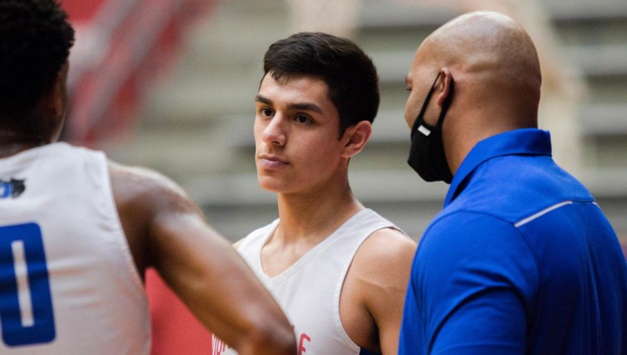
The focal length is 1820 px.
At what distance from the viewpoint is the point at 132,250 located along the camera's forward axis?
13.1 feet

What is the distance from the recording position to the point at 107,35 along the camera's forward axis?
1886 centimetres

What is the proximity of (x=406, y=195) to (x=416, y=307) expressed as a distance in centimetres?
1362

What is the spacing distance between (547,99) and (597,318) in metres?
12.2

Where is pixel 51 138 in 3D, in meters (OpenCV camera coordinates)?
(-0.60, -0.09, 4.19)

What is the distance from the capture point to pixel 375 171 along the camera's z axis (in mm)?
18797

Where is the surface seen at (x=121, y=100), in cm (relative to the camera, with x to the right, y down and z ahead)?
(-204, -82, 1928)

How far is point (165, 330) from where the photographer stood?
24.2ft

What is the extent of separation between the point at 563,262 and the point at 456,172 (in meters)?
0.61

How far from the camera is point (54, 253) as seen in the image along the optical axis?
3887mm

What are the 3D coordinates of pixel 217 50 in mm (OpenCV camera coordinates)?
(-1112, -1465, 20937)

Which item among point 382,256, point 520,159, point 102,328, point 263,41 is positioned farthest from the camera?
point 263,41

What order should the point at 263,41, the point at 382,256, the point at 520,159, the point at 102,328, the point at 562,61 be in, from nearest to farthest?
the point at 102,328 < the point at 520,159 < the point at 382,256 < the point at 562,61 < the point at 263,41

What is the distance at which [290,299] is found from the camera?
237 inches

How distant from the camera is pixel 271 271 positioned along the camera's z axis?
6.36m

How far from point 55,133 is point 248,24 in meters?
16.6

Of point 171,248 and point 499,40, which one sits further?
point 499,40

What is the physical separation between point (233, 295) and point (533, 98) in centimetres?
136

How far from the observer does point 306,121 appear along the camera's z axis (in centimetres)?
635

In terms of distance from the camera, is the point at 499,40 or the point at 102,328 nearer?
the point at 102,328

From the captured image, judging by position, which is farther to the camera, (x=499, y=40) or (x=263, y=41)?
(x=263, y=41)

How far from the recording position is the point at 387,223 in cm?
626

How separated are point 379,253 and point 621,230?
11201 mm
